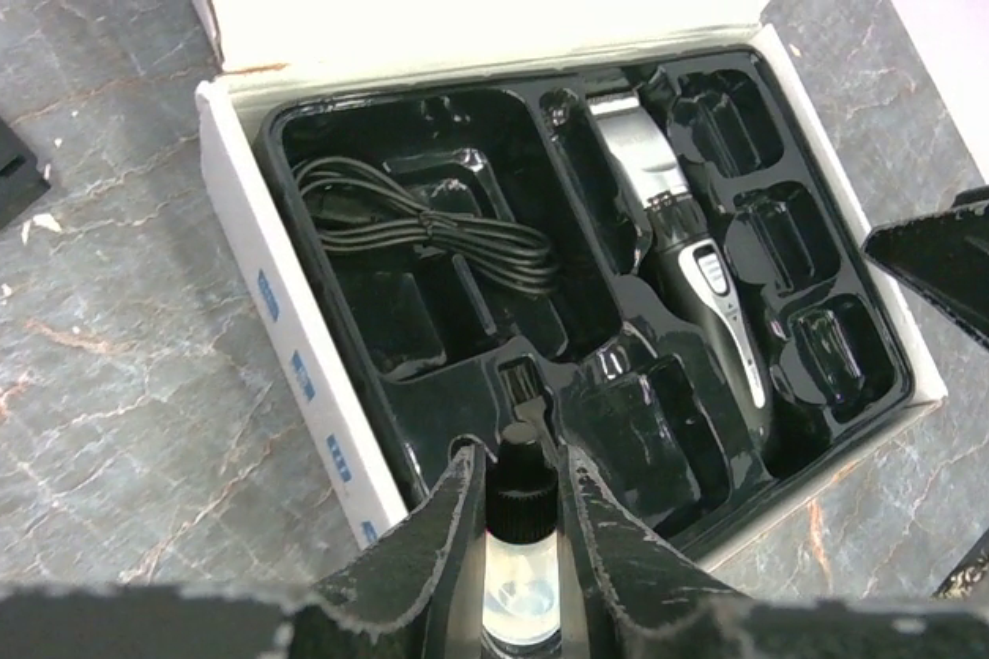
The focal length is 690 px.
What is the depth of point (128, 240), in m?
0.237
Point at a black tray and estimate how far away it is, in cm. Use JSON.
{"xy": [486, 142], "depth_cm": 28.2}
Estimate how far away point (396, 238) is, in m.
0.258
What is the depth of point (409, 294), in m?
0.269
